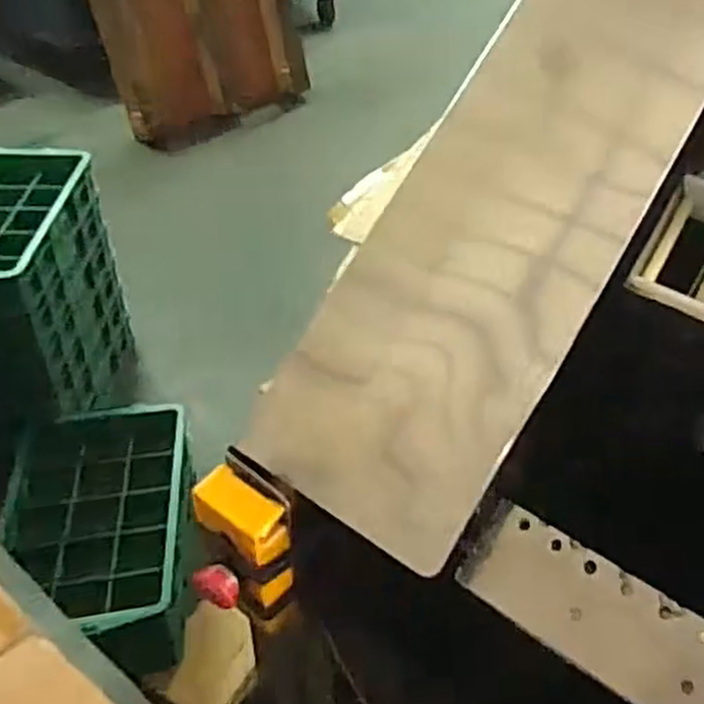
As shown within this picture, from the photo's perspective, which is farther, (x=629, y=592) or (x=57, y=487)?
(x=57, y=487)

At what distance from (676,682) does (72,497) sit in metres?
1.402

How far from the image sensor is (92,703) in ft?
2.054

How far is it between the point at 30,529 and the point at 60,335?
40.2 centimetres

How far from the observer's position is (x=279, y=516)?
0.620 m

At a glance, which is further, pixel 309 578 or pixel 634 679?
pixel 309 578

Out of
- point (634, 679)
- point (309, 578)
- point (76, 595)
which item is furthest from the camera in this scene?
point (76, 595)

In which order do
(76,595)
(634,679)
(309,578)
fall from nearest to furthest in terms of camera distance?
(634,679) < (309,578) < (76,595)

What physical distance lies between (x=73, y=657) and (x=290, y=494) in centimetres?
21.4

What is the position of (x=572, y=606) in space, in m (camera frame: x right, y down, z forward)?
(0.157, 0.178, 0.553)

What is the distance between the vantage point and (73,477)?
1703mm

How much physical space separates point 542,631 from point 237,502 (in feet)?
0.806

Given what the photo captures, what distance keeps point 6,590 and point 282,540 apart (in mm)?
252

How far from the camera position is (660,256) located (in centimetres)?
65.8

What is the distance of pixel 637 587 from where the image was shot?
1.773 feet

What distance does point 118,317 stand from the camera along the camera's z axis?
2.137 m

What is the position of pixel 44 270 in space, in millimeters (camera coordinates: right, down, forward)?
(-620, -174, 1663)

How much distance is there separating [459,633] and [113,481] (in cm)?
116.6

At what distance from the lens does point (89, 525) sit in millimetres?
1705

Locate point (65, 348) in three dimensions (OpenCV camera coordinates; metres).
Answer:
(-0.616, -0.016, 1.792)

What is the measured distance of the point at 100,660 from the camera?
0.676 meters

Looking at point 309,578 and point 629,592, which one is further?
point 309,578

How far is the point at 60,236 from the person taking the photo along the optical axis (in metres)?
1.746
